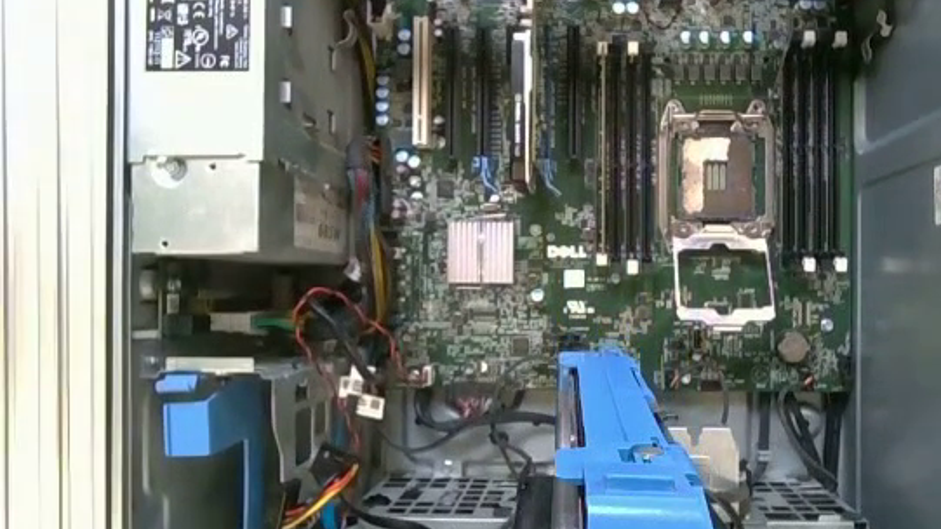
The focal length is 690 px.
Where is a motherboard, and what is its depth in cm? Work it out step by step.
Pixel: (616, 143)
Edges: (387, 165), (851, 165)
Size in the image = 851 − 387 = 464 px
True size ≈ 31.6 cm
Depth = focal length × true size / size in the image = 690 × 31.6 / 464 = 47.0 cm
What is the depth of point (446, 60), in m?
0.472
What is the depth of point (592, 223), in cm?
46.9
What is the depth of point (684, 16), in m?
0.467
